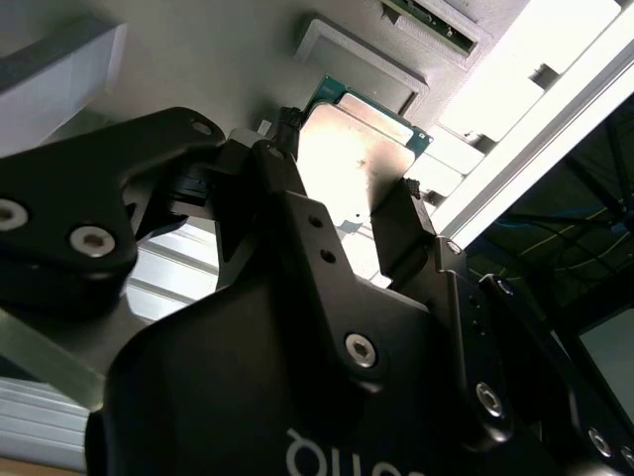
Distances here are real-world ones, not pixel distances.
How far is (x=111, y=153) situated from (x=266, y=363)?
2.15 inches

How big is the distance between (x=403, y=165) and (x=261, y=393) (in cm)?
11.0

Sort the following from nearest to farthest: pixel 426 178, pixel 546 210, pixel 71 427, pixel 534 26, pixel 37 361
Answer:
pixel 37 361, pixel 534 26, pixel 426 178, pixel 71 427, pixel 546 210

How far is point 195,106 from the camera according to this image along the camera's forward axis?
0.186 m

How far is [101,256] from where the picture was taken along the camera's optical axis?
62 millimetres

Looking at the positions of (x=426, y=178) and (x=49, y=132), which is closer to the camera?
(x=49, y=132)

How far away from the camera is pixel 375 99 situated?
174mm

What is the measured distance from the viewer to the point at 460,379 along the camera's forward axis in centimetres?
7.6

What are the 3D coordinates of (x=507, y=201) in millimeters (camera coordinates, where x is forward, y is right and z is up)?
(227, 112, 20)

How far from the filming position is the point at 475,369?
0.080 metres

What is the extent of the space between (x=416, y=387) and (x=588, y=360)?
51.18 inches

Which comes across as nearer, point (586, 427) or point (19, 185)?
point (19, 185)

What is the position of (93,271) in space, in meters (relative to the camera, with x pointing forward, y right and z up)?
(0.060, -0.034, -0.005)

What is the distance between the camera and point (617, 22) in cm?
16.8

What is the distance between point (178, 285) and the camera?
0.277m

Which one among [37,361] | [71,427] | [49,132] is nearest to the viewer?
[37,361]

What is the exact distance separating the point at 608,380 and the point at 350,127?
1267 millimetres

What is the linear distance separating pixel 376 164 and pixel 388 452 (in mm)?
106

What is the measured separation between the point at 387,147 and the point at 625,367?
1229 mm

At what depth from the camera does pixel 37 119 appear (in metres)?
0.126

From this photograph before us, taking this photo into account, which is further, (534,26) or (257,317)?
(534,26)

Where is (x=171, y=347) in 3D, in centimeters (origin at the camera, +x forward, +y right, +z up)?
(6.1, -2.2, -1.7)

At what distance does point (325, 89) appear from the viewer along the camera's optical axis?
133 millimetres
